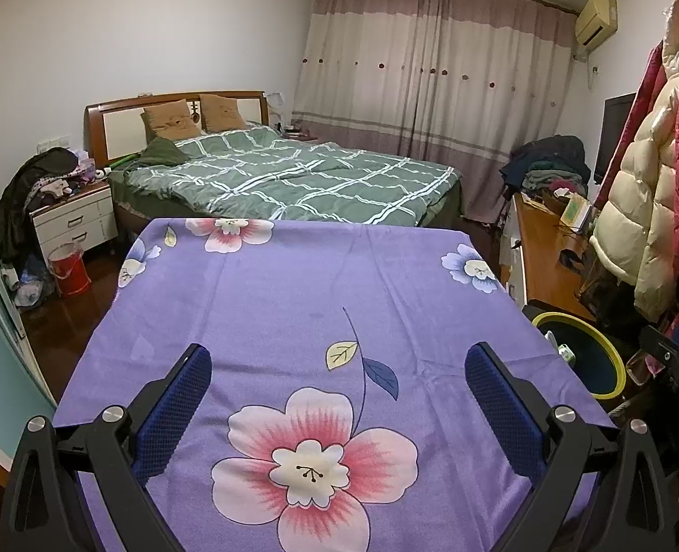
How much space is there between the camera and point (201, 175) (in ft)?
4.802

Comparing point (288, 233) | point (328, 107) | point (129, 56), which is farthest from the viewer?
point (328, 107)

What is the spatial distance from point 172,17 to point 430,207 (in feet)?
8.129

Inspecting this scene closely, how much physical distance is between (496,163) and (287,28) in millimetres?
2670

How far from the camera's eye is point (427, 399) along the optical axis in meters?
0.291

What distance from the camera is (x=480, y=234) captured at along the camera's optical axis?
8.962 ft

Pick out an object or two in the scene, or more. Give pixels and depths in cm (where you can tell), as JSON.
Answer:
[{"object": "green-quilted bed", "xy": [287, 180]}, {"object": "nightstand", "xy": [75, 228], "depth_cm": 136.6}, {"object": "purple flowered tablecloth", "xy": [287, 303], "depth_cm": 40.4}]

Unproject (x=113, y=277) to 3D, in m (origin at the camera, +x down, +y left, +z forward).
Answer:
(0.025, 1.363, 1.532)

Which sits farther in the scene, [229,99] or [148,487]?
[229,99]

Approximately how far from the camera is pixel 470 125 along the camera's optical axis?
2.620m

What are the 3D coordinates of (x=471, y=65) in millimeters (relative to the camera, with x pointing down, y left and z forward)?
(-2028, -1303, 2341)

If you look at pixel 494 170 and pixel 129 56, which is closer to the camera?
pixel 129 56

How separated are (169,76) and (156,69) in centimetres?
15.0

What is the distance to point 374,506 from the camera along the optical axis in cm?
19.3

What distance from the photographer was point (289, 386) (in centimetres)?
29.2

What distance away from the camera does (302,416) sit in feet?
0.866

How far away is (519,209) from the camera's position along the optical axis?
163.5cm

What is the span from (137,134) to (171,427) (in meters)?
2.491
